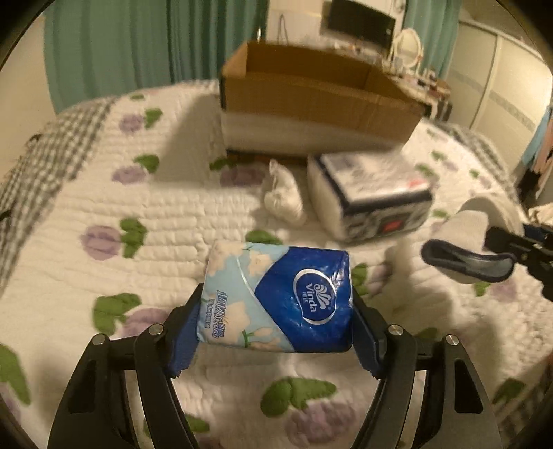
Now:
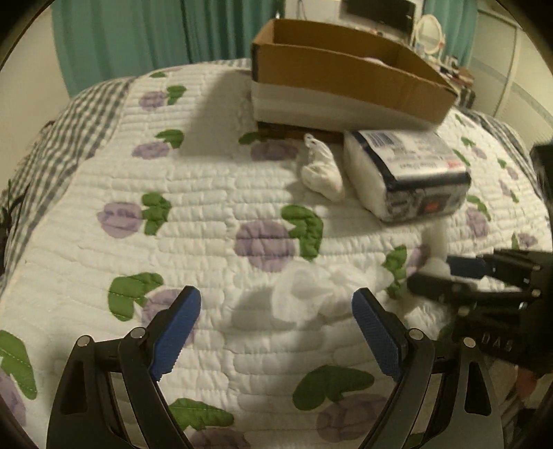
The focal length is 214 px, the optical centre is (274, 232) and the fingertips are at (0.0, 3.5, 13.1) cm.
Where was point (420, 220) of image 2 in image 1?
[381, 238]
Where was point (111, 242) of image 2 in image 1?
[93, 264]
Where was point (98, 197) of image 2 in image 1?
[80, 220]
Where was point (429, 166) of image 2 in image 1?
[388, 188]
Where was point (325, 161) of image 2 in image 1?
[287, 187]
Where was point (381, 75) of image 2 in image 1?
[343, 102]
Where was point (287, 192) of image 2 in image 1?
[251, 218]
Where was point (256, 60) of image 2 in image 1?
[224, 91]
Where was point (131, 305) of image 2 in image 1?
[112, 322]
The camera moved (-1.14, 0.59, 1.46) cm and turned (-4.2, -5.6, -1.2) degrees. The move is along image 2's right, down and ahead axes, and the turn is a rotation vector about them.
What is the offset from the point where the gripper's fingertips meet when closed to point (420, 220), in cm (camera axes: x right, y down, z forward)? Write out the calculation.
In image 1: (381, 238)
Lens distortion: too large to triangulate
Depth ≈ 16.3 cm
Right of the camera ≈ 13.3 cm
Down from the camera ≈ -1.1 cm
Offset = (right, down, depth) - fingertips = (13.3, -1.1, 16.3) - (0.0, 3.5, 13.1) = (13.3, -4.6, 3.2) cm
Would the fingertips close on that exact spot? no
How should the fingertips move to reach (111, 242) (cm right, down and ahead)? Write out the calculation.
In image 1: (93, 264)
Lens distortion: too large to triangulate
Depth ≈ 13.3 cm
Right of the camera ≈ -12.9 cm
Down from the camera ≈ 0.8 cm
Offset = (right, down, depth) - fingertips = (-12.9, 0.8, 13.3) - (0.0, 3.5, 13.1) = (-12.9, -2.7, 0.2) cm
Would the fingertips close on that exact spot? no
